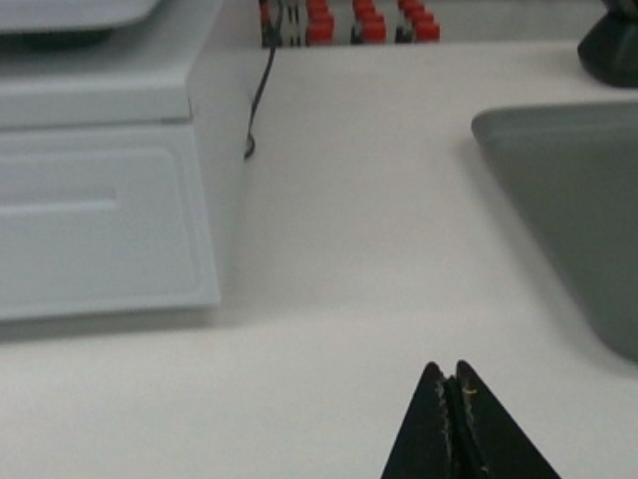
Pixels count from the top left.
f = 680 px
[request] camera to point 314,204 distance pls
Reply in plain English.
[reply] In camera coordinates, point 314,204 has a depth of 16.0 inches.
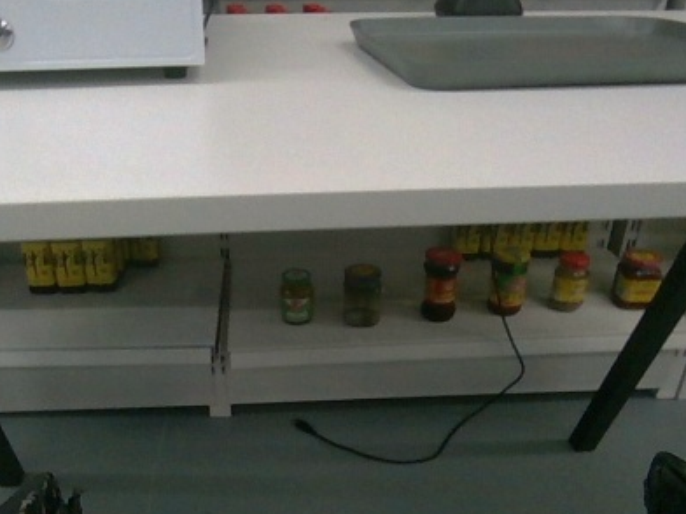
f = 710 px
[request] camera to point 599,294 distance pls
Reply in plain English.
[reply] In camera coordinates, point 599,294 has a depth of 59.8 inches.
